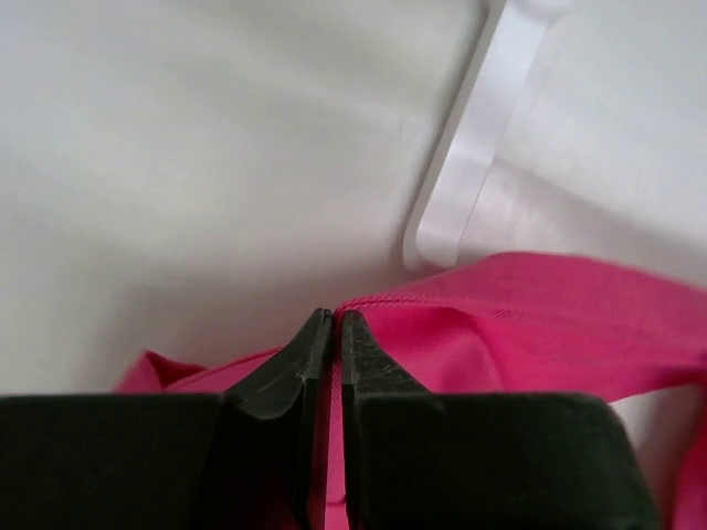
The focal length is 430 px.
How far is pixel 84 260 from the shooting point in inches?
9.77

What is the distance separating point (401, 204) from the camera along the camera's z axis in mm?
260

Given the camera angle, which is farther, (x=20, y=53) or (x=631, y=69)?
(x=631, y=69)

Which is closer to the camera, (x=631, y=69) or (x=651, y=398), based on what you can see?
(x=631, y=69)

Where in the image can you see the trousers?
(530, 320)

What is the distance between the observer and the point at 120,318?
25.6 cm

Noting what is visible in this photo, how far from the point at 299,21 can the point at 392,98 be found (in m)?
0.067

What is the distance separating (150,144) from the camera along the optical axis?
0.241 m

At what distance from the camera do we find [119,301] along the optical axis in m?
0.254

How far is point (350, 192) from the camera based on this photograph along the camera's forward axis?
257mm

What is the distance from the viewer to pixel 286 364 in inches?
3.71

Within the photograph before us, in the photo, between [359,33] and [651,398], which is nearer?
[359,33]

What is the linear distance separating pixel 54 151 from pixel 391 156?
18.9 centimetres

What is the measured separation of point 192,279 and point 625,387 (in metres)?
0.296

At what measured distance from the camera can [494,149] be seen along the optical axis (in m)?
0.247

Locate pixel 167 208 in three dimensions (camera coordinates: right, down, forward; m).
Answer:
(-0.109, -0.036, 0.248)

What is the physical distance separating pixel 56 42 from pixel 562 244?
315 millimetres

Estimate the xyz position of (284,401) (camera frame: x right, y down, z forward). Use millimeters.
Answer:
(-12, 22, 71)
